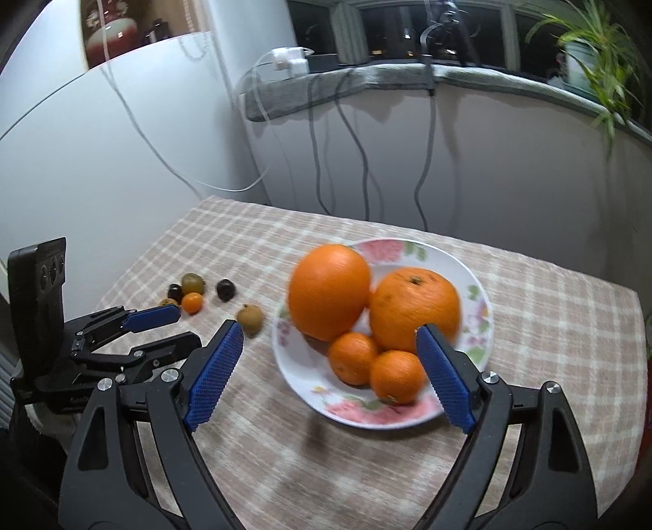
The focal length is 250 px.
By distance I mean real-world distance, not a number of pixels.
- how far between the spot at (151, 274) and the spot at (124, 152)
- The distance of the spot at (151, 274) from the spot at (124, 152) is about 24.2 cm.
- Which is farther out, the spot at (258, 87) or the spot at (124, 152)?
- Ranking the spot at (258, 87) and the spot at (124, 152) by depth, the farther comes out as the spot at (258, 87).
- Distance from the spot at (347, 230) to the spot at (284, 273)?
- The vector from the spot at (284, 273) to the spot at (347, 230) has a length of 9.9 cm.
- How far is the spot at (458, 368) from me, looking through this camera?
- The z-distance from the camera to the spot at (458, 368) is 7.5 cm.
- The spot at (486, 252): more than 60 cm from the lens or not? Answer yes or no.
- No
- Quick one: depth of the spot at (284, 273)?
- Judging by eye, the spot at (284, 273) is 29.1 cm from the camera.
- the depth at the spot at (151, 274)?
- The photo places the spot at (151, 274) at a depth of 34.7 cm.
